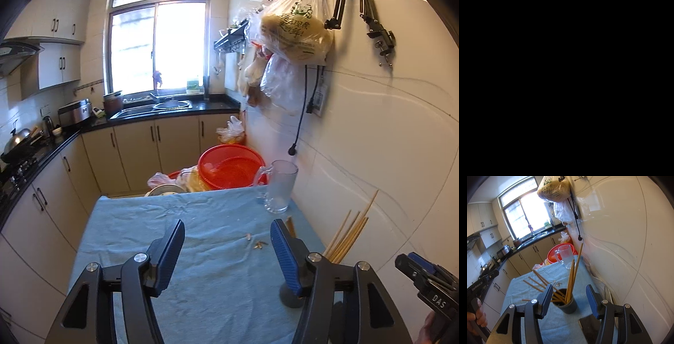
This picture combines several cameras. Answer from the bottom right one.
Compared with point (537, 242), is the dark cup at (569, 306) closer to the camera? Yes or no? Yes
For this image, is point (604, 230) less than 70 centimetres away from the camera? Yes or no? Yes
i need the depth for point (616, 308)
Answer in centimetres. 6.6
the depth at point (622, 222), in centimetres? 17.4
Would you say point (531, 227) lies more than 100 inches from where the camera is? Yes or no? No
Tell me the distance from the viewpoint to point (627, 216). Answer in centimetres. 14.4
